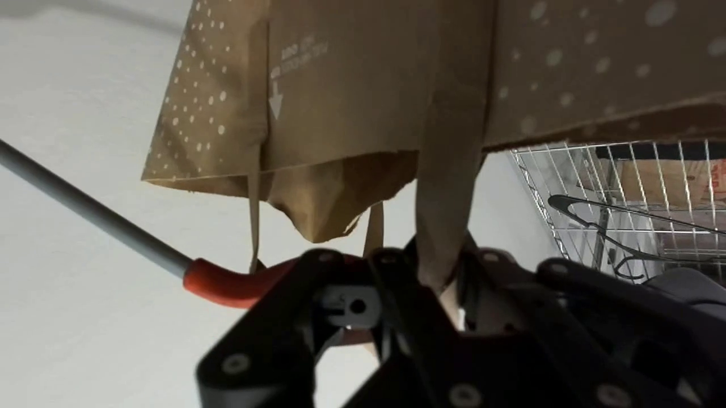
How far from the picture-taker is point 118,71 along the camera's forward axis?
0.402 metres

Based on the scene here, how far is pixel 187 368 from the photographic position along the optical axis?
0.438 metres

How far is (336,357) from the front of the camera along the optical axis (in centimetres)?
11.7

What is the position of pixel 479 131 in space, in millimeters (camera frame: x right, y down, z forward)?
(33, -22, 121)

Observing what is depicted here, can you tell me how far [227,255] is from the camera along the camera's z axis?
47.3 cm

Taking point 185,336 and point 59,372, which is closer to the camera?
point 59,372

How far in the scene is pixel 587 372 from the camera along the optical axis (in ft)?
0.244

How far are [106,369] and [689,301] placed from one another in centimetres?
98.1

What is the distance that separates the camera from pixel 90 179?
38.3 centimetres

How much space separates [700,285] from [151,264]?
96.7 cm

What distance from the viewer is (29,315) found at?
0.350 m

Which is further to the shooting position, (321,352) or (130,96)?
(130,96)

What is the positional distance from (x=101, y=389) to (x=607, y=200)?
3.757 feet

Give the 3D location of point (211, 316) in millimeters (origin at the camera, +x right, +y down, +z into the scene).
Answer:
(-169, 123, 458)

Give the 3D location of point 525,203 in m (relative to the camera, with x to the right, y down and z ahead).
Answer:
(0.353, -0.003, 0.916)

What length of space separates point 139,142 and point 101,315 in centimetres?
16.8

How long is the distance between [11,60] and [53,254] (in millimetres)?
165

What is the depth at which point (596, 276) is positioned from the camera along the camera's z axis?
118 millimetres

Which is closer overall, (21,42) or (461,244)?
(461,244)

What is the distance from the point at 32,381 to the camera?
0.349 meters

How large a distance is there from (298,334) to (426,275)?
0.140 ft

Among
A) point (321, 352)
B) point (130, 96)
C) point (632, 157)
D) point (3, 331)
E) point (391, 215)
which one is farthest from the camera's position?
point (632, 157)

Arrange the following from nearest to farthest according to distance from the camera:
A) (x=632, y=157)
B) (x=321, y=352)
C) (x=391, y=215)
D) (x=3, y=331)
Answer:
1. (x=321, y=352)
2. (x=3, y=331)
3. (x=391, y=215)
4. (x=632, y=157)
